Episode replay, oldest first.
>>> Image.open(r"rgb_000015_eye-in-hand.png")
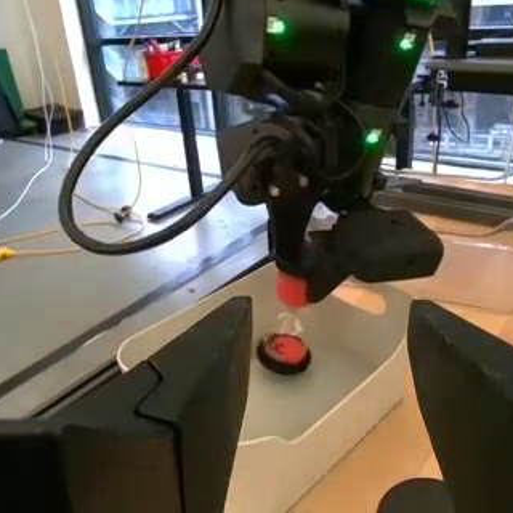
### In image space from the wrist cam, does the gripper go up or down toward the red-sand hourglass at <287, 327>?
Camera frame says down.

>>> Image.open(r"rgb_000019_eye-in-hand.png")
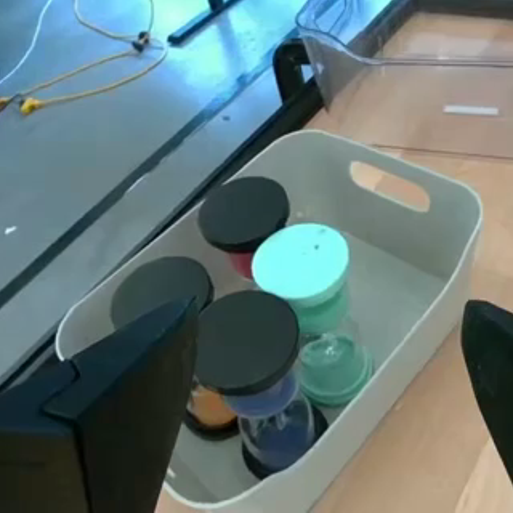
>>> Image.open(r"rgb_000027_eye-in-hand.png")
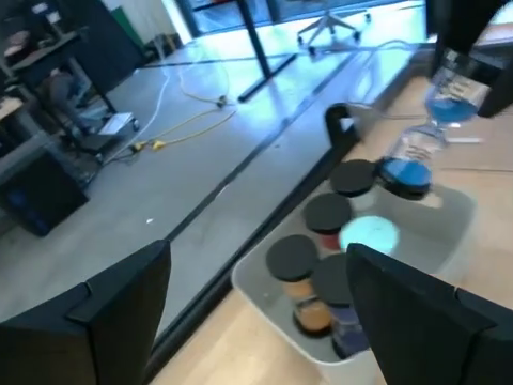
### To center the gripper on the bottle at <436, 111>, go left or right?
Right, no doubt.

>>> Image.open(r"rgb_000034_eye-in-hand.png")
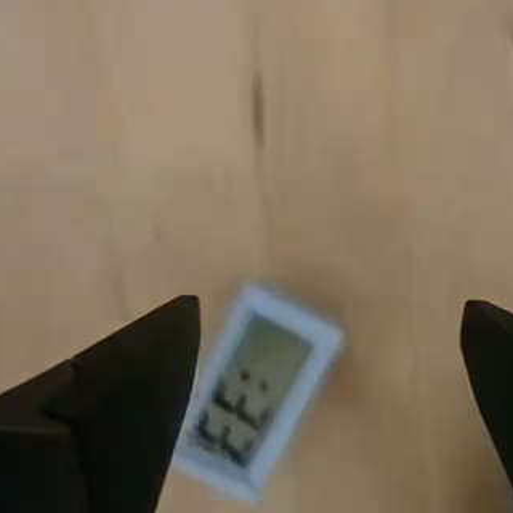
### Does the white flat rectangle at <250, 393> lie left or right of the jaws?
That's left.

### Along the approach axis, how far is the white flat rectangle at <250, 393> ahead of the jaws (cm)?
The white flat rectangle at <250, 393>: 4.1 centimeters.

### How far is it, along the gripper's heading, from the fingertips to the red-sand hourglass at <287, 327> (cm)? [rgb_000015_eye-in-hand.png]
30.6 centimeters forward.

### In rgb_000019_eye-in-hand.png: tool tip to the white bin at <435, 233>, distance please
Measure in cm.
Roughly 21.1 centimeters.

